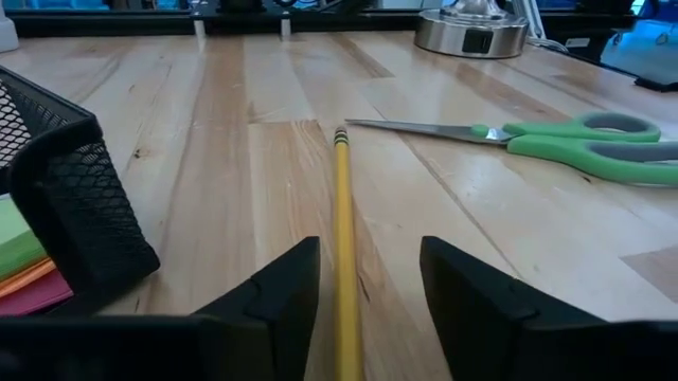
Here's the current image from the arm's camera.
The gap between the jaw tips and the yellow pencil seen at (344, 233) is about 2.5 centimetres.
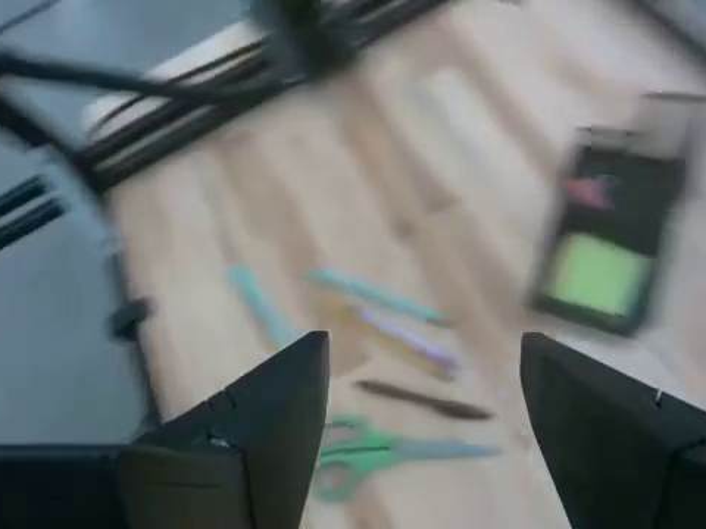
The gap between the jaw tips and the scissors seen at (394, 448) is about 38.0 centimetres.
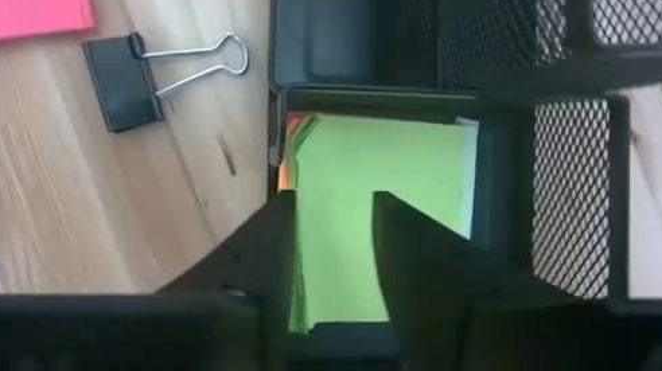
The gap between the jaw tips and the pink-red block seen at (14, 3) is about 13.4 centimetres.
